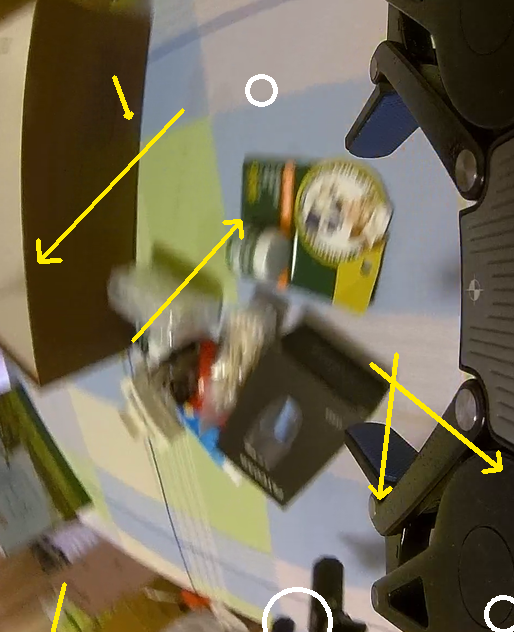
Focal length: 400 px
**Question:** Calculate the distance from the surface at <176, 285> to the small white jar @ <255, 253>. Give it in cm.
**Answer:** 9.5 centimeters.

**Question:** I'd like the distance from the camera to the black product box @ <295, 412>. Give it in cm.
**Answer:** 26.2 centimeters.

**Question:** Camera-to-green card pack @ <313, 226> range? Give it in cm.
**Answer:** 26.3 centimeters.

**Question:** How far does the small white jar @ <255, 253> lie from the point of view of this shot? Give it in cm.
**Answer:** 26.5 centimeters.

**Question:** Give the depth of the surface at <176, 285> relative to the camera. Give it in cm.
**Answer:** 33.2 centimeters.

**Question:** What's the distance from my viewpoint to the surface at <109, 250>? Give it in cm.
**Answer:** 35.4 centimeters.

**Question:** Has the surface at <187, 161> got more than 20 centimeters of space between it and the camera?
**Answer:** Yes.

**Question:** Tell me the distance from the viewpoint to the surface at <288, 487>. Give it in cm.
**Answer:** 29.0 centimeters.

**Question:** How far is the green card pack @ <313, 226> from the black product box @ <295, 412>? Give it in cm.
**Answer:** 12.2 centimeters.

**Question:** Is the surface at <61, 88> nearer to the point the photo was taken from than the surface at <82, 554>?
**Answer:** Yes.

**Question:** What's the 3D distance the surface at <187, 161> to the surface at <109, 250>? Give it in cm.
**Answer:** 11.1 centimeters.

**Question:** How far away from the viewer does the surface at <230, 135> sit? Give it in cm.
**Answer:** 28.2 centimeters.

